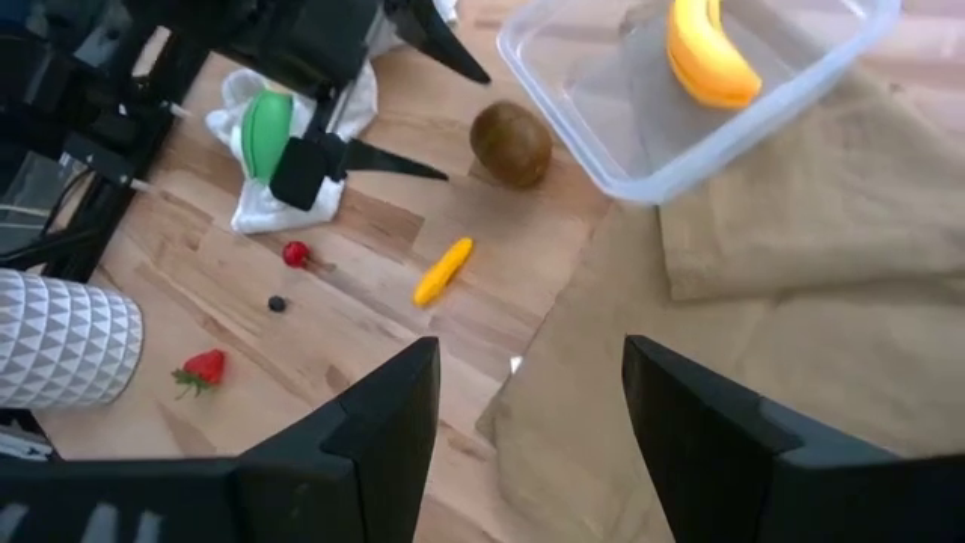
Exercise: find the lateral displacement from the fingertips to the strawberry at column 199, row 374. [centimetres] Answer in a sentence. I need to move sideways to line up with the strawberry at column 199, row 374, and the move is 28.0 centimetres to the left.
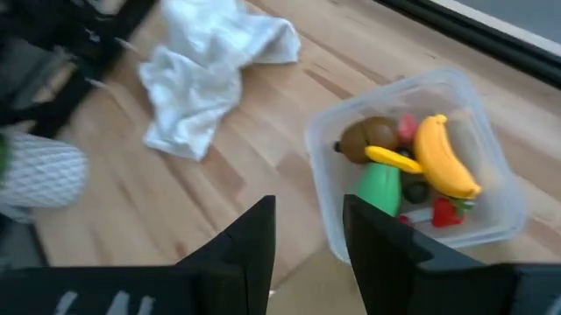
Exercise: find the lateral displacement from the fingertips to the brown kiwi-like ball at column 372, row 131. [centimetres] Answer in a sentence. I need to move sideways to line up with the brown kiwi-like ball at column 372, row 131, and the move is 8.6 centimetres to the right.
